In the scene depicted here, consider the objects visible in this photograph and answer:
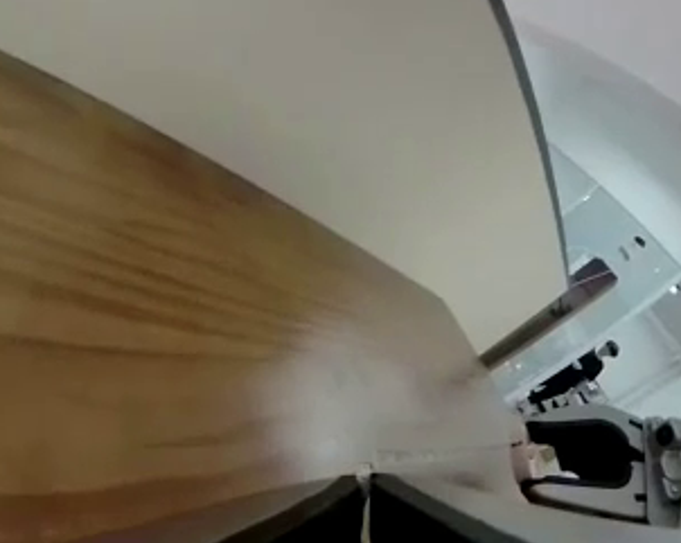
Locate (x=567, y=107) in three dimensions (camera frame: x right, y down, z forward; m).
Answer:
(2.340, -1.798, 3.009)

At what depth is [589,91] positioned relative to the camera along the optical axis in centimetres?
269.2

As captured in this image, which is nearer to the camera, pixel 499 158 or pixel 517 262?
pixel 499 158

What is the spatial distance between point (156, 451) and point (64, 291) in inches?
2.61

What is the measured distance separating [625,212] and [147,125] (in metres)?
3.983

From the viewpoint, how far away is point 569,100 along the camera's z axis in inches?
116.22

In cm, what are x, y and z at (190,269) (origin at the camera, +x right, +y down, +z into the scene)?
(-7.6, -0.2, 16.7)

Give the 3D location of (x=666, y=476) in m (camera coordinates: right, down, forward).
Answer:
(0.243, 0.149, 0.162)

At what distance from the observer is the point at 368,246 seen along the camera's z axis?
416 millimetres

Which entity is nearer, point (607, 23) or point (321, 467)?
point (321, 467)

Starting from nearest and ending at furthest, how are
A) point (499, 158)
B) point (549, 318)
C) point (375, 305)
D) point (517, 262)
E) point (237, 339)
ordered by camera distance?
point (237, 339), point (375, 305), point (499, 158), point (517, 262), point (549, 318)

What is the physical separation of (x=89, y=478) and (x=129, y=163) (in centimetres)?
17.1

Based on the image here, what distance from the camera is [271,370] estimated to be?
0.161m

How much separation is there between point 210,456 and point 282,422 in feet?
0.136

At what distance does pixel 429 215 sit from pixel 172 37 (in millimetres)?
325

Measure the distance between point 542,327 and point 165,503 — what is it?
159.8 centimetres

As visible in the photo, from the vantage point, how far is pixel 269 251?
240mm

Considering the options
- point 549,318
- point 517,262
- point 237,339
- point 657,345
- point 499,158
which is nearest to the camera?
point 237,339

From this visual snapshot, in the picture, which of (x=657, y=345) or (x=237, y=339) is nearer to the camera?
(x=237, y=339)

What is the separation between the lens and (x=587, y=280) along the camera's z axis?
4.285 feet

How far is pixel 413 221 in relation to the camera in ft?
1.358

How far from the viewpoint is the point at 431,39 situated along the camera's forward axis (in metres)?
0.249

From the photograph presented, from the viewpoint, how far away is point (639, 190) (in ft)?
8.553
